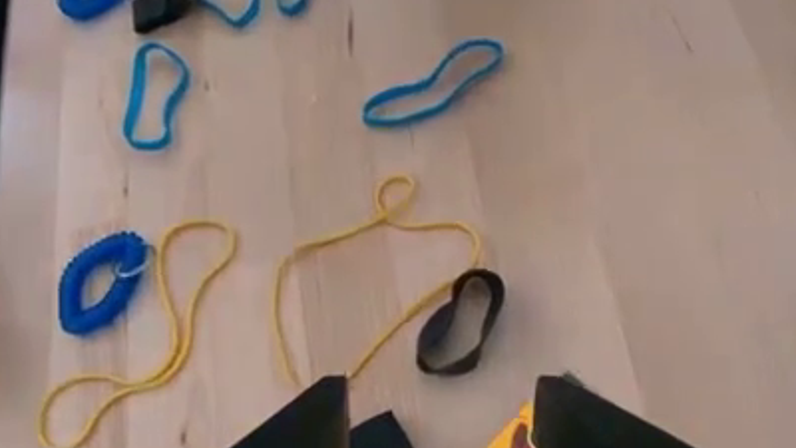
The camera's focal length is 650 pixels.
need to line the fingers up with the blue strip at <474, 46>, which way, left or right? My answer: right.
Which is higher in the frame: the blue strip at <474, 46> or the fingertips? The blue strip at <474, 46> is higher in the frame.
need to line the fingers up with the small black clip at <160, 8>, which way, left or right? My answer: left.
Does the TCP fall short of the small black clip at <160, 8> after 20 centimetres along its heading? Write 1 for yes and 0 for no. 1
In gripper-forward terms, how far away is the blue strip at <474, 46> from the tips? I'd say 27.2 centimetres.
